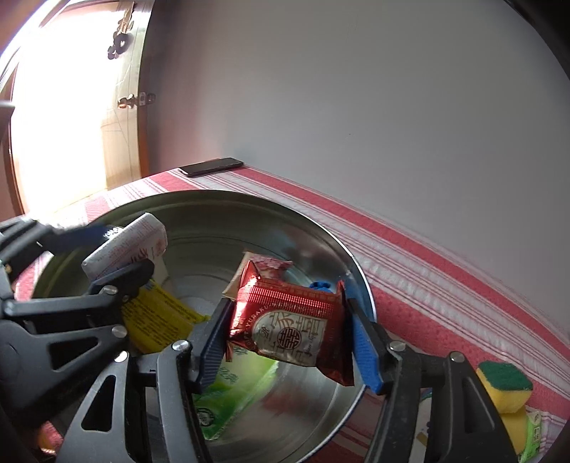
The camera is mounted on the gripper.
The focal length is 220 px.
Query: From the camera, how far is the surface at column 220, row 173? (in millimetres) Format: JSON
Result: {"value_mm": 470}
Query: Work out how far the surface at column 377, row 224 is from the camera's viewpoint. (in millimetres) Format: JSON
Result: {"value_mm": 367}
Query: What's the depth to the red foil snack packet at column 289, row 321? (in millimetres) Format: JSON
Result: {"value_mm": 93}
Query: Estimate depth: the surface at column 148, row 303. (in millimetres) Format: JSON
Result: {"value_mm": 129}
